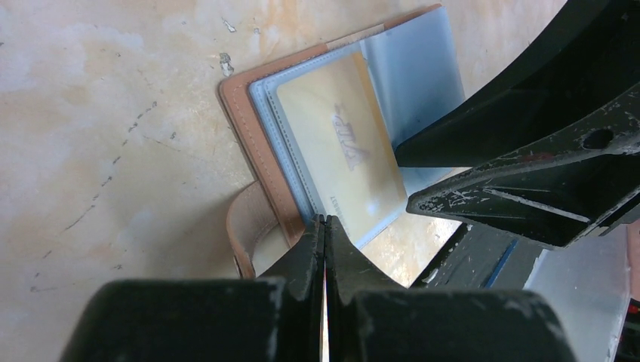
the spot at (568, 34) camera range (millimetres) = 142
depth reading for the spot at (210, 305) (millimetres) = 32
proximity winner the spot at (30, 111) vs the spot at (198, 43) = spot at (30, 111)
sensor-to-spot at (516, 66) distance (millimetres) = 159
camera range to the spot at (129, 78) (millimetres) = 108
the spot at (550, 27) depth (from camera) (millimetres) = 152
